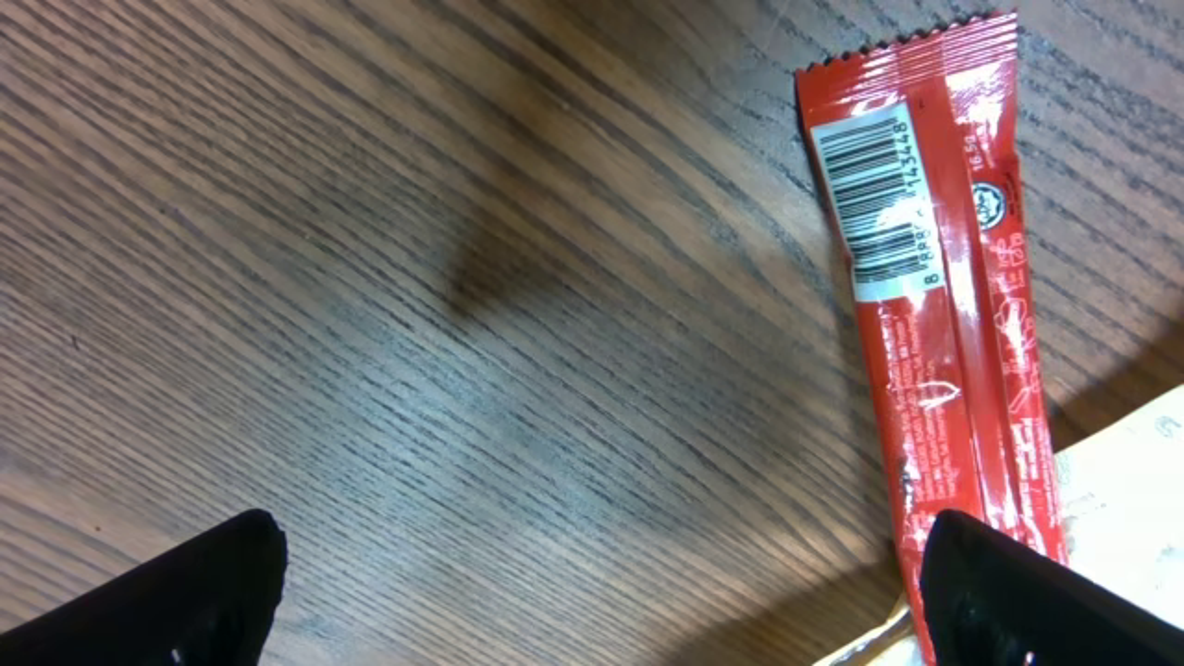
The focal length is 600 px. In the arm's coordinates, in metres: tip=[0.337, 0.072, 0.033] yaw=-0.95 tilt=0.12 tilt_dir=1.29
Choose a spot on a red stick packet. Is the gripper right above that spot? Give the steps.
Red stick packet: at (907, 104)
Where the gripper would land: (604, 420)
Error right in the image ≈ 0.052 m
Error up in the image ≈ 0.066 m
Image right, in the arm's axes = (cos(yaw), sin(yaw)) = (cos(-0.95), sin(-0.95)) = (0.582, -0.813)
Image up, in the arm's axes = (-sin(yaw), cos(yaw)) = (0.813, 0.582)
Move = error right × image right + error up × image up = 0.052 × (0.582, -0.813) + 0.066 × (0.813, 0.582) = (0.084, -0.004) m
Goal = tip + move = (0.337, 0.072) + (0.084, -0.004) = (0.421, 0.068) m
Distance to move = √(0.084² + (-0.004)²) = 0.084 m
Lined up (within 0.02 m)? 0.084 ≥ 0.02, so no
